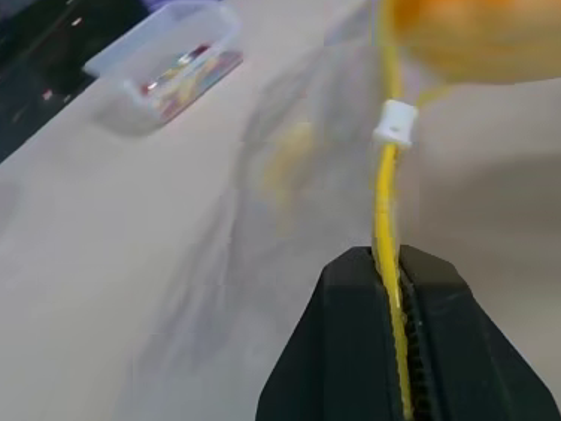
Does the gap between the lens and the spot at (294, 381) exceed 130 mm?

No

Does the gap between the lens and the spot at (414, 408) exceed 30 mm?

Yes

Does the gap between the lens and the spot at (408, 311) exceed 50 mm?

Yes

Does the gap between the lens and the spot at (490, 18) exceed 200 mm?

No

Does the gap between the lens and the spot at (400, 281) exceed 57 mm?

Yes

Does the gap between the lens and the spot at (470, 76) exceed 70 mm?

Yes

